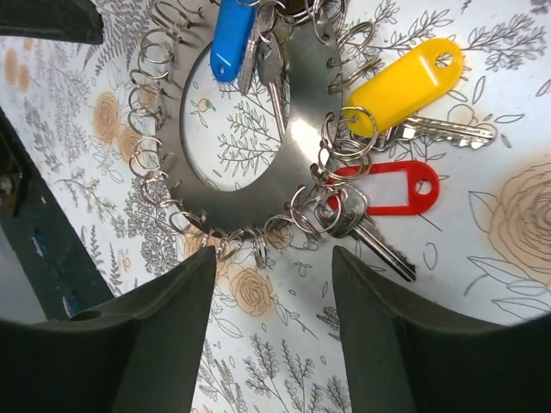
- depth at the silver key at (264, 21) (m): 0.163
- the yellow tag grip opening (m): 0.021
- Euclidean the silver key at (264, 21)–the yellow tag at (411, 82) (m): 0.080
